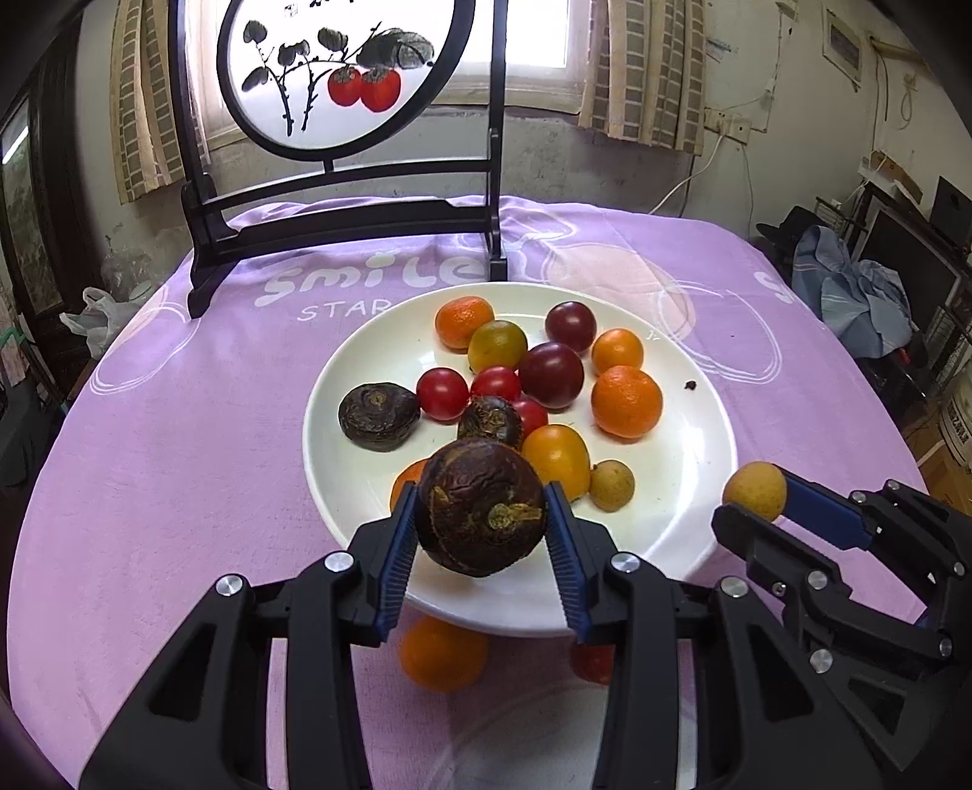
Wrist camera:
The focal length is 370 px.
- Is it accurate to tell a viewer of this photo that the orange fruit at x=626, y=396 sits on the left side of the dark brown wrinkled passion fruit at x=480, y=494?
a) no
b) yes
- a
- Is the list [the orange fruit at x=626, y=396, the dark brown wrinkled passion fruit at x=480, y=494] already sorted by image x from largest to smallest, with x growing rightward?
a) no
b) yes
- b
